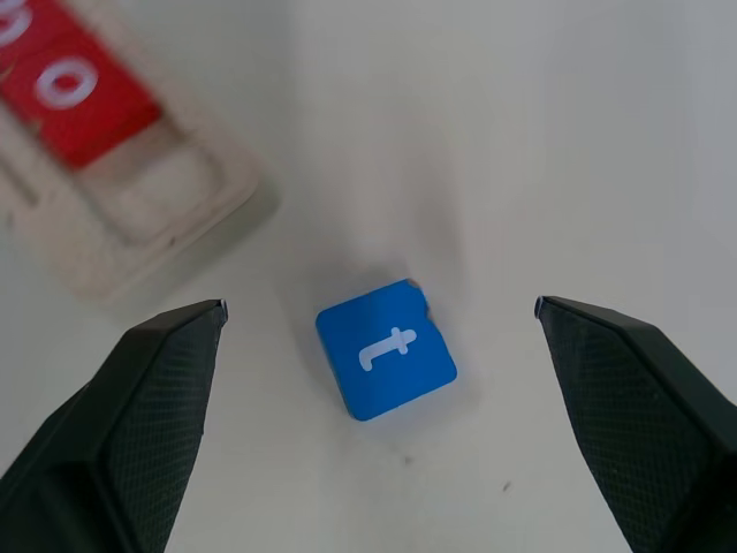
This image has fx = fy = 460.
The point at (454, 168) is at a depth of 0.157 meters.
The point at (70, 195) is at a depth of 0.128 meters.
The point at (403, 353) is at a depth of 0.130 meters.
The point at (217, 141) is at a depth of 0.141 meters.
